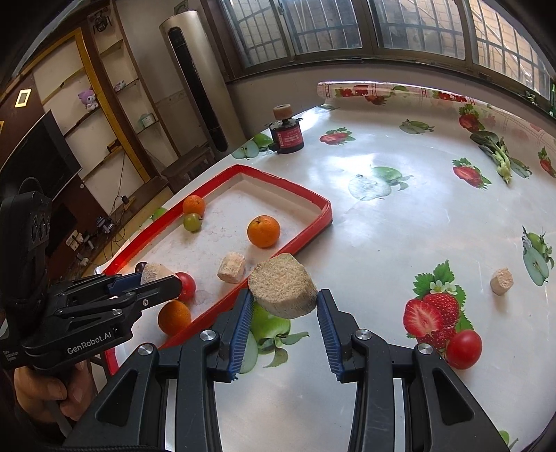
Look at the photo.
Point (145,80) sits 1.214 m from the camera.
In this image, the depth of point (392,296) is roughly 0.168 m.
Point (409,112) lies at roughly 0.403 m from the camera.
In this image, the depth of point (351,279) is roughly 0.191 m.
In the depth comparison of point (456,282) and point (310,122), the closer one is point (456,282).
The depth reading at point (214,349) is 0.073 m.
